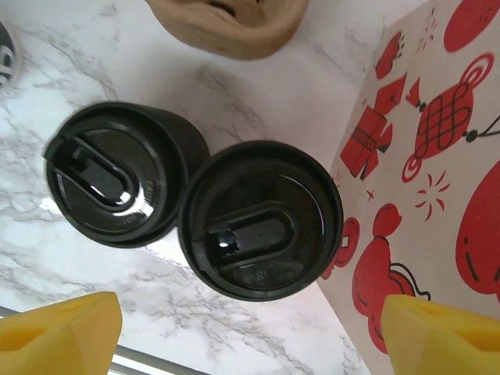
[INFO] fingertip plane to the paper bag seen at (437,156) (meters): 0.07
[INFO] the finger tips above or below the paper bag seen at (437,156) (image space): below
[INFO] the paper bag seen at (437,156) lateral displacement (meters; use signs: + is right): 0.09
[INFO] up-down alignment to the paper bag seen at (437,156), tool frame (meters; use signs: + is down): -0.03
